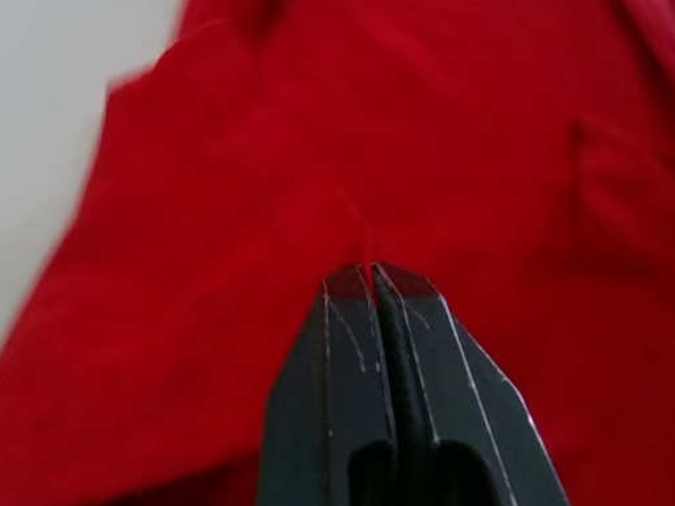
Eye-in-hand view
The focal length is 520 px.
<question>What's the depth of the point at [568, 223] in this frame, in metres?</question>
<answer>It's roughly 0.158 metres from the lens.</answer>
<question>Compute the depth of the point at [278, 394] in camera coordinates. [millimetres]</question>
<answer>Approximately 65 millimetres.</answer>
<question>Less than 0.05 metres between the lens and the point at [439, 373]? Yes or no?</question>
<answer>no</answer>
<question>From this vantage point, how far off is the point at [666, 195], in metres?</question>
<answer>Close to 0.161 metres.</answer>
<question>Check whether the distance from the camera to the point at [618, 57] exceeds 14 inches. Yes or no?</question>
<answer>no</answer>
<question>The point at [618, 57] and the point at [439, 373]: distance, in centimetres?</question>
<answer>About 17.8 centimetres, straight-line.</answer>
